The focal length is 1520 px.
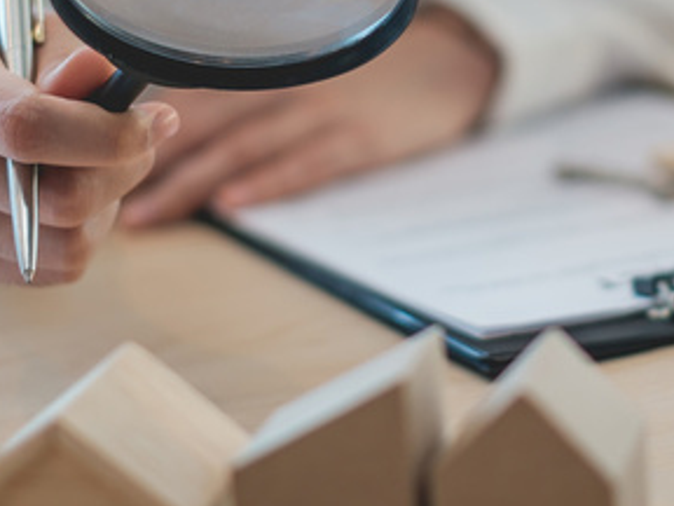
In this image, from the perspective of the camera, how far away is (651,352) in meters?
0.66

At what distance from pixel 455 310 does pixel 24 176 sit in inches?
8.3

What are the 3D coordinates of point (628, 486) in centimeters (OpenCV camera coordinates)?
(8, 7, 44)

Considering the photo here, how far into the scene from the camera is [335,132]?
0.95 m

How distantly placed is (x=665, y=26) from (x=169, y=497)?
0.75 m

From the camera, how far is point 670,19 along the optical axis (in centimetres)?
110

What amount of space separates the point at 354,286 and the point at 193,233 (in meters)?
0.17

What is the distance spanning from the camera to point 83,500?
1.51 feet

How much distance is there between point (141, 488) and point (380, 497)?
7cm

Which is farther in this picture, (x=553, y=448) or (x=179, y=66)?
(x=179, y=66)

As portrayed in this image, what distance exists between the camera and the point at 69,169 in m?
0.61

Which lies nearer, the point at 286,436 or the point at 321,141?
the point at 286,436

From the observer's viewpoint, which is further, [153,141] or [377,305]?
[377,305]

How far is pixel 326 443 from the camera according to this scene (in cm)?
45

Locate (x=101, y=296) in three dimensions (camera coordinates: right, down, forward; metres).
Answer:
(-0.12, 0.02, 0.79)

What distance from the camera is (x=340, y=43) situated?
523 millimetres

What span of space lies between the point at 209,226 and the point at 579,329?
297 millimetres

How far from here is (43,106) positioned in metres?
0.57

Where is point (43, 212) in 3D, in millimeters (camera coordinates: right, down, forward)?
(-118, -17, 621)

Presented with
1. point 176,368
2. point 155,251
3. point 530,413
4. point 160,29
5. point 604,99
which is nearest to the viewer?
point 530,413

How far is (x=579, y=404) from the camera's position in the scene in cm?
44

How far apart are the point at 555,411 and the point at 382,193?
493mm

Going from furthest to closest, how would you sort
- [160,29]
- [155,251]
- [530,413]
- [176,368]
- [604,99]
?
[604,99]
[155,251]
[176,368]
[160,29]
[530,413]
